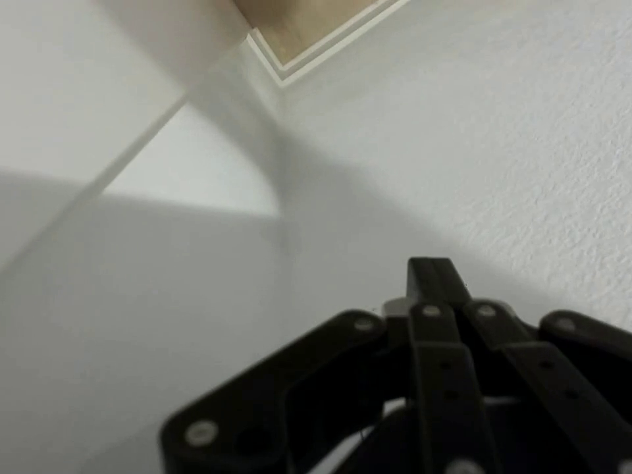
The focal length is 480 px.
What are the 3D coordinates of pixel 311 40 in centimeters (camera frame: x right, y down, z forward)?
(-1.0, -49.6, 122.2)

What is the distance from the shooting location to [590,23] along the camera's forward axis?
41.4 centimetres

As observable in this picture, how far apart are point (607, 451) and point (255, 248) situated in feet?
1.069

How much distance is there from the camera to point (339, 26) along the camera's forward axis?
1214 millimetres

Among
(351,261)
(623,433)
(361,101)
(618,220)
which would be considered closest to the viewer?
(623,433)

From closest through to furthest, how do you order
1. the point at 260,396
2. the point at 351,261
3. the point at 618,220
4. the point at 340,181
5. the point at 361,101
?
the point at 260,396, the point at 618,220, the point at 351,261, the point at 340,181, the point at 361,101

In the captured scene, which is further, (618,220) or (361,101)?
(361,101)

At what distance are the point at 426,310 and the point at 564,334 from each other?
0.033m

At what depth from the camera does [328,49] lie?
110.4 cm

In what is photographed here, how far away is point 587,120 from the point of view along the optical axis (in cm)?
30.6

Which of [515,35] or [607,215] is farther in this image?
[515,35]

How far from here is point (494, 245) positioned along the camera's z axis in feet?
0.877

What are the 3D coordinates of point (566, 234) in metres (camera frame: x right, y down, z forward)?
(0.129, -0.002, 0.242)

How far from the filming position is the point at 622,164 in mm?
256

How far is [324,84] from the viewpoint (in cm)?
86.3

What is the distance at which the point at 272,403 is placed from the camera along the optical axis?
9.3cm

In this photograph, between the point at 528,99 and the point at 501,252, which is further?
the point at 528,99

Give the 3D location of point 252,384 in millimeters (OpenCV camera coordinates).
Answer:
(-13, 30, 99)

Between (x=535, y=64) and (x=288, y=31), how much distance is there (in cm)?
91.0

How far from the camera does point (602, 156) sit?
27.0cm

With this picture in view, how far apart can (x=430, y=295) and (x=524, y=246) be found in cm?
14.0

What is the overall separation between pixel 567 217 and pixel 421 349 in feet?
0.618

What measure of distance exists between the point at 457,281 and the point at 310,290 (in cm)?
20.7
